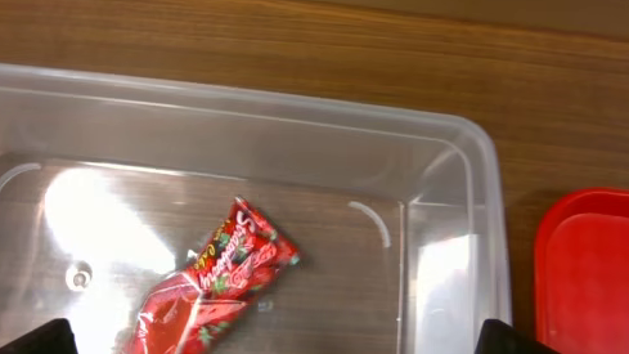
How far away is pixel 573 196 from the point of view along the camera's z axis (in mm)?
280

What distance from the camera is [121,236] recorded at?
0.856 feet

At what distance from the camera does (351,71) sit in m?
0.32

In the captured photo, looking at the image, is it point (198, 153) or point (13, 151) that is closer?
point (198, 153)

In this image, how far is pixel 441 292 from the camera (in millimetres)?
216

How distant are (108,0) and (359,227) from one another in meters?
0.26

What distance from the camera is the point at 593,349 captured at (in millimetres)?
263

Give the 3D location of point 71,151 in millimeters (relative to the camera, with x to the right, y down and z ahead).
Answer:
(-163, -17, 267)

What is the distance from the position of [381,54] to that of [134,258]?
22.7 centimetres

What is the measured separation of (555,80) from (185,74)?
27.3 cm

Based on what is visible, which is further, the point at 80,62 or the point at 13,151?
the point at 80,62

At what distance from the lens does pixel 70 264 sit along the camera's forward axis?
0.829 feet

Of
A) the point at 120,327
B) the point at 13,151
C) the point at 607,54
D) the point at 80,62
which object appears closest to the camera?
the point at 120,327

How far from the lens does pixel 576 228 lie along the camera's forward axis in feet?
0.94

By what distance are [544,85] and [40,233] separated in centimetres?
36.9

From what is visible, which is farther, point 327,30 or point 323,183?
point 327,30

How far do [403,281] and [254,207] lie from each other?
0.11 metres

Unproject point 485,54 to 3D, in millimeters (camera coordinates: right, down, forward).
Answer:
(127, -91, 328)

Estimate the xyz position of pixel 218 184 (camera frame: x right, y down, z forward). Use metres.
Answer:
(-0.066, 0.005, 0.278)

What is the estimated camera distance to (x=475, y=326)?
0.571 ft

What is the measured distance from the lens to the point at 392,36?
32.7cm

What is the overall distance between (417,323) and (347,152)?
0.11 meters

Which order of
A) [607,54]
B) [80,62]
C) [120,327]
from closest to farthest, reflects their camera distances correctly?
[120,327]
[80,62]
[607,54]
